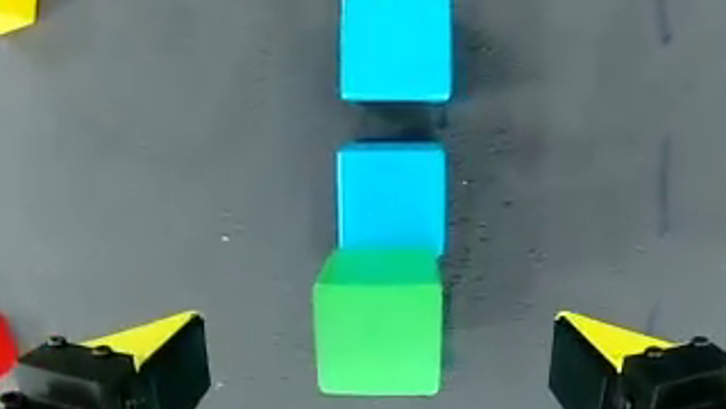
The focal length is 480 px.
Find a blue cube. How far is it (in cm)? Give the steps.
Location: (393, 32)
Endpoints: (341, 47), (450, 47)
Size in the image = 450 - 341 = 109 px
Physical size ≈ 3.0 cm
Depth = focal length * physical size / size in the image = 480 * 3.0 / 109 = 13.2 cm
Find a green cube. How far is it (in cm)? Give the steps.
Location: (377, 294)
Endpoints: (314, 321), (441, 321)
Size in the image = 441 - 314 = 127 px
Physical size ≈ 2.9 cm
Depth = focal length * physical size / size in the image = 480 * 2.9 / 127 = 11.0 cm
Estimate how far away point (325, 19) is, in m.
0.16
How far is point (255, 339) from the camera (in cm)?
16.9
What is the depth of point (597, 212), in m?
0.16
